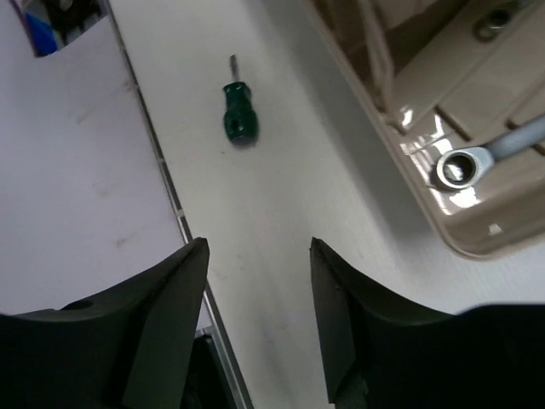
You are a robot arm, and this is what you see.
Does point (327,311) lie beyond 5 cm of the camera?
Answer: yes
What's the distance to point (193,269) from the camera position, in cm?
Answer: It's roughly 11.9 cm from the lens.
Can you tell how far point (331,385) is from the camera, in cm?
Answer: Point (331,385) sits about 9.4 cm away.
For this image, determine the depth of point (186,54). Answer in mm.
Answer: Roughly 363 mm from the viewpoint.
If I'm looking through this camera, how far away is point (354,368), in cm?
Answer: Around 6.9 cm.
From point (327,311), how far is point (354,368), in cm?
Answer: approx 3.2 cm
